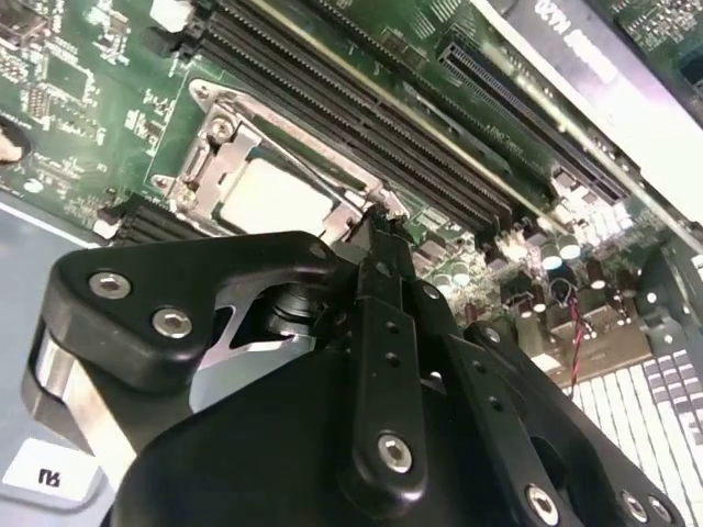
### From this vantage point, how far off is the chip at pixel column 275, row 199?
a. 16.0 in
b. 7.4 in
b

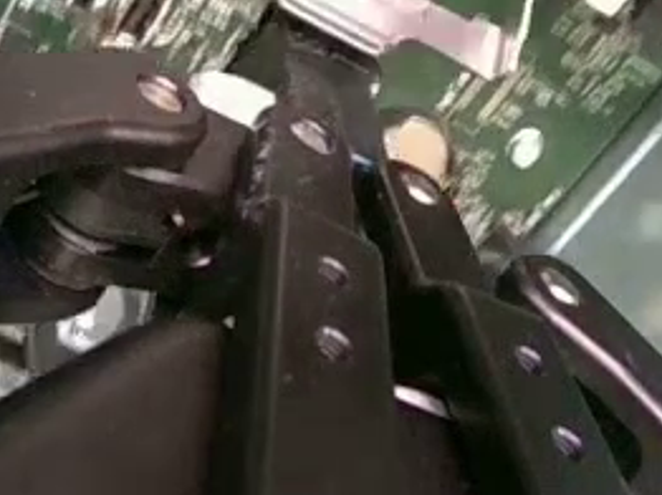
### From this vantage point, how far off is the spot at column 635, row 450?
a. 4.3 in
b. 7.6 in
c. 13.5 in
a

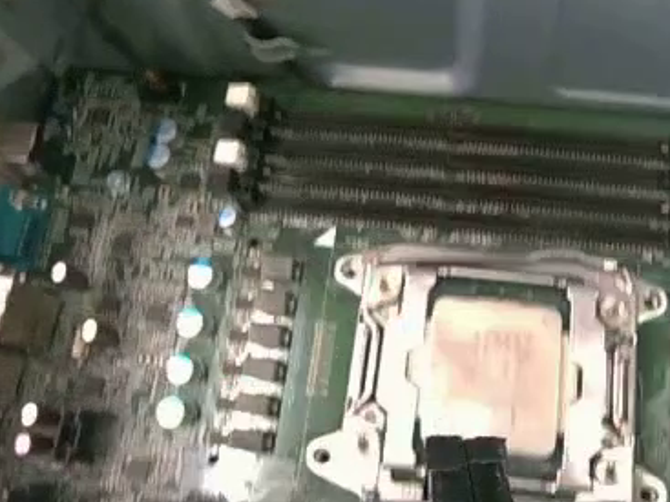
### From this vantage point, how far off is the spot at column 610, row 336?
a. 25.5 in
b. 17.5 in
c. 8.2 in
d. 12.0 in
c

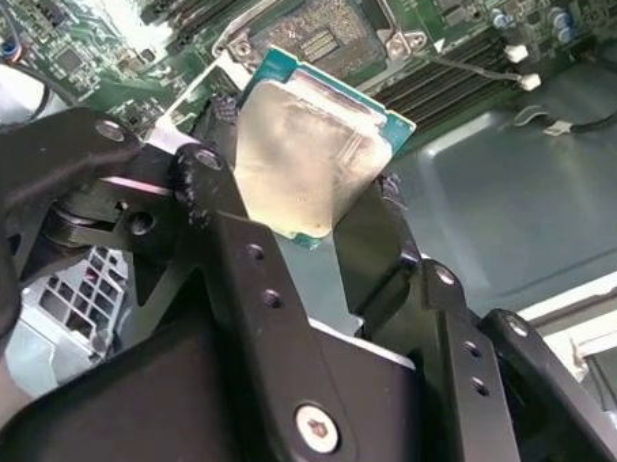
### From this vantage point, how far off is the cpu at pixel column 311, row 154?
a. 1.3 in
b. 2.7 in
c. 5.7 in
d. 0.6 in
c

